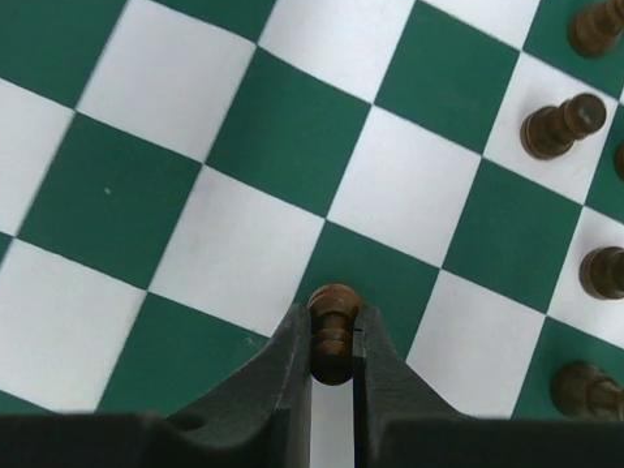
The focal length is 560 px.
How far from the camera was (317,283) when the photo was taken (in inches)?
6.27

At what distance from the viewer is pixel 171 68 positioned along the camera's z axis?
16.0 cm

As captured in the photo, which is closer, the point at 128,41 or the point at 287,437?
the point at 287,437

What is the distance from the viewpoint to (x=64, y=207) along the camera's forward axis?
15.4cm

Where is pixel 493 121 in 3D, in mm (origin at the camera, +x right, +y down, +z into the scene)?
(56, -35, 170)

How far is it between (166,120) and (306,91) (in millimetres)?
40

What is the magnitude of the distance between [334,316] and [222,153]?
0.058 m

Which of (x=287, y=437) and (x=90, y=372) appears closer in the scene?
(x=287, y=437)

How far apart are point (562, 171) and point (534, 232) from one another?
22 millimetres

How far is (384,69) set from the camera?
167 millimetres

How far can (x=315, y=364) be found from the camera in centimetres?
10.1

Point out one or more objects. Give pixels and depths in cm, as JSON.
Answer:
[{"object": "dark brown pawn", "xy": [332, 320], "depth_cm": 13.1}]

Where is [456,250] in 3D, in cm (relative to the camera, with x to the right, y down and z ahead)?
(4.4, 0.5, 16.5)

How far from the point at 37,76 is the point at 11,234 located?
0.043m

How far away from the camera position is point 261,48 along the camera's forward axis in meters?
0.164

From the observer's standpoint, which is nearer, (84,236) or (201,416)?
(201,416)

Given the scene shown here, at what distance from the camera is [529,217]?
0.553ft

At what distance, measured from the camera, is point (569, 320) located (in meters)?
0.167
